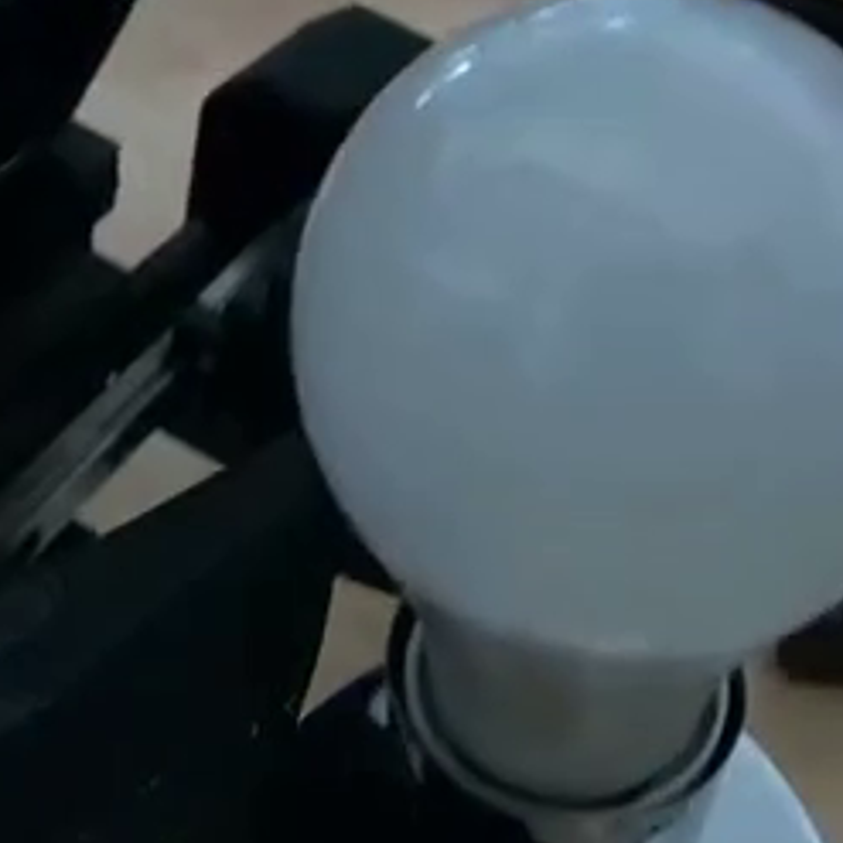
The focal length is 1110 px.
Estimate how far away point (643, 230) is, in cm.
7.9
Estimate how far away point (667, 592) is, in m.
0.08
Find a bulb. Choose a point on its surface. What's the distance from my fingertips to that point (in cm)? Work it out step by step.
Where the fingertips would meet: pixel (684, 460), depth ≈ 10.9 cm
Bulb: pixel (626, 322), depth ≈ 7.8 cm
Forward = object depth - fingertip depth = 7.8 - 10.9 = -3.1 cm
Right of the fingertips ≈ -0.7 cm
Down from the fingertips ≈ -1.5 cm
Total distance = √(forward² + right² + down²) = √((-3.1)² + (-0.7)² + (-1.5)²) = 3.5 cm
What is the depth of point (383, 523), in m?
0.09
